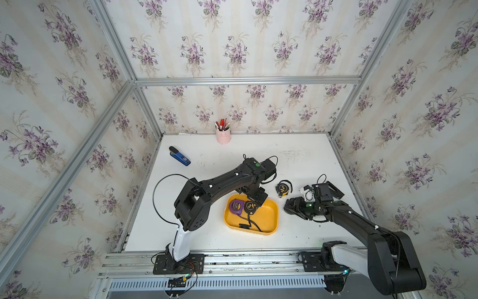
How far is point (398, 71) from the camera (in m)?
0.775
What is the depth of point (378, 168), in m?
0.898
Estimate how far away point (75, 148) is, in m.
0.635
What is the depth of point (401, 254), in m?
0.449
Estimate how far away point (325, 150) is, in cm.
116.4
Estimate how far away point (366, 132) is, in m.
0.983
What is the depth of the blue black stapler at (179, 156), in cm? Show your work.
Endpoints: (168, 148), (190, 164)
Physical size ≈ 16.2 cm
Size in pixels = √((190 - 168)² + (164 - 148)²) = 27 px
Focal length ≈ 180 px
Depth = focal length × physical size / size in pixels = 180 × 16.2 / 27 = 108.0 cm
